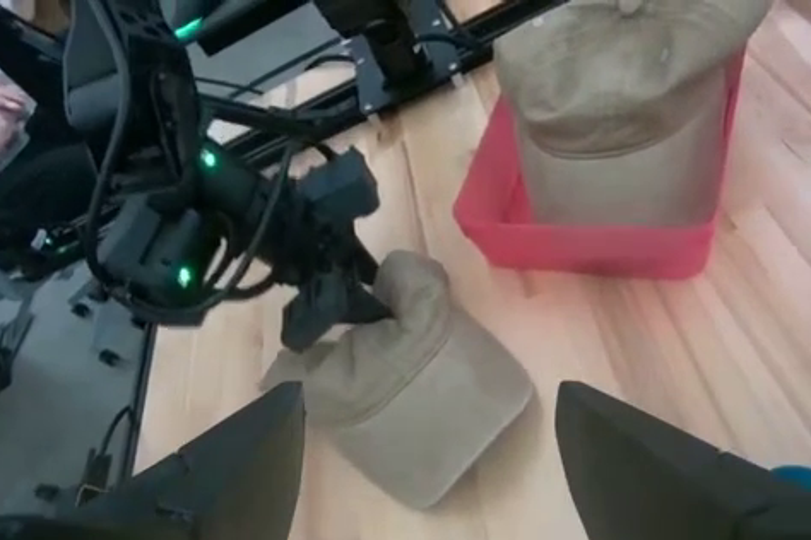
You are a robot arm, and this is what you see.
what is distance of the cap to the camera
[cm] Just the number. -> 40.3
